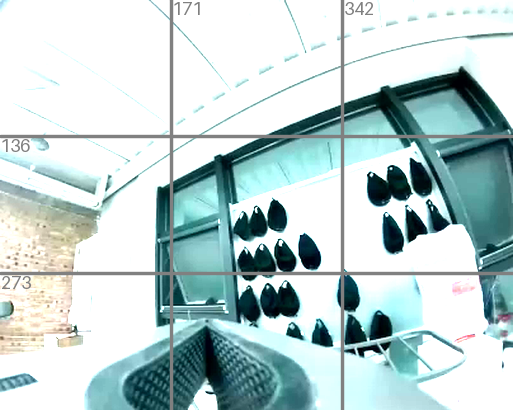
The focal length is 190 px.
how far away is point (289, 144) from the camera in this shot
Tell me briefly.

Roughly 1.90 m from the viewpoint.

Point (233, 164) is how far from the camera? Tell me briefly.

Approximately 2.10 m.

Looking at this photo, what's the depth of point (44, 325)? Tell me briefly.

1.09 m, roughly.

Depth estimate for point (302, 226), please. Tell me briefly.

1.51 m or so.

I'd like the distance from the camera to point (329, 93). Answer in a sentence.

It's roughly 1.54 m from the lens.

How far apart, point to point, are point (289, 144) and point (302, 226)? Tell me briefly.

approx 0.85 m

